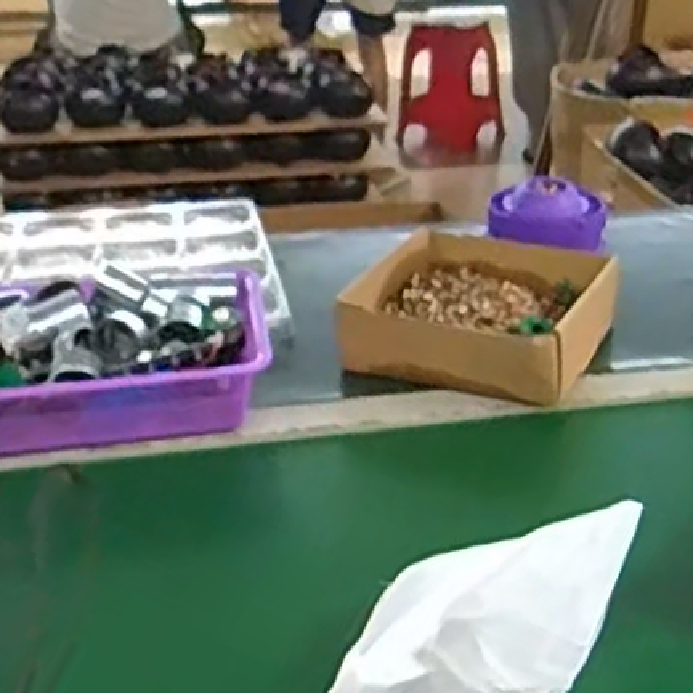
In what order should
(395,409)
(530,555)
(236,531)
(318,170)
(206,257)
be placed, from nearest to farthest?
(530,555)
(236,531)
(395,409)
(206,257)
(318,170)

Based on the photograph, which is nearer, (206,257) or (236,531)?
(236,531)

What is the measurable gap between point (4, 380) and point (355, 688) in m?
0.404

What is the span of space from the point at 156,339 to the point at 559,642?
44.0cm

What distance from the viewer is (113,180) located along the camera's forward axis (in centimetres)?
248.5

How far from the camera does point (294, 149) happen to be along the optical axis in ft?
8.611

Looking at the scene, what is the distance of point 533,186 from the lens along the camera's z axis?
3.943ft

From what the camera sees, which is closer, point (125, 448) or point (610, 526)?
point (610, 526)

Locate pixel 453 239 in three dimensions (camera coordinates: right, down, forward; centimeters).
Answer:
(10.9, -10.8, 108.8)

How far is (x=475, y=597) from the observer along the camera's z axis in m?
0.563

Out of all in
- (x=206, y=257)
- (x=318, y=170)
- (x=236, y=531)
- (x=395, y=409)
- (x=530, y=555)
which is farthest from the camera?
(x=318, y=170)

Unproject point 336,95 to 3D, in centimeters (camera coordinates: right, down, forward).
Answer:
(-2.1, -58.6, 254.8)

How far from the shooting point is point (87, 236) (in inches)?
49.75

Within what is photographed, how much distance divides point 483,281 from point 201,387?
338mm

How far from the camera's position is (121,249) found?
3.935ft

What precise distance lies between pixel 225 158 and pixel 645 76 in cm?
97.5

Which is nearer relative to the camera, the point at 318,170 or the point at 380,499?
the point at 380,499

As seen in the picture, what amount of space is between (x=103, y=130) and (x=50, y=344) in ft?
5.954

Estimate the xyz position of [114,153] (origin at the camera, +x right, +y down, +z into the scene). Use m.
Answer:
(-0.522, -0.439, 2.527)

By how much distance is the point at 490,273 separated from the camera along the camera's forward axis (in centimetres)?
107.6

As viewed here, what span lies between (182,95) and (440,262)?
5.331 ft

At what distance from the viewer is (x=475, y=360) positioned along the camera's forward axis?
2.899ft

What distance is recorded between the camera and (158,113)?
8.420ft
